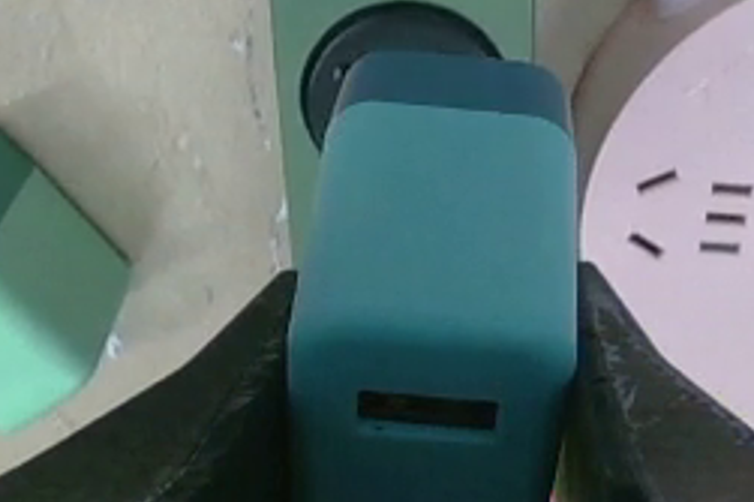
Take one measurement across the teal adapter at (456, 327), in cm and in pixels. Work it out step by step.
Real size ≈ 2.5 cm
Edge pixels: (292, 327), (575, 327)
Apparent size = 575 - 292 = 283 px
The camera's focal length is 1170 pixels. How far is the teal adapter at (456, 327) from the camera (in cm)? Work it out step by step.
Distance from the camera = focal length · real size / apparent size = 1170 · 2.5 / 283 = 10.3 cm
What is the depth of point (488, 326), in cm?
10.3
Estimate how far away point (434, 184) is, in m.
0.115
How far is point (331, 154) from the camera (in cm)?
11.8
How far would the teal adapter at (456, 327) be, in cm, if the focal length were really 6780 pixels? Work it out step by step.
Distance from the camera = focal length · real size / apparent size = 6780 · 2.5 / 283 = 59.9 cm
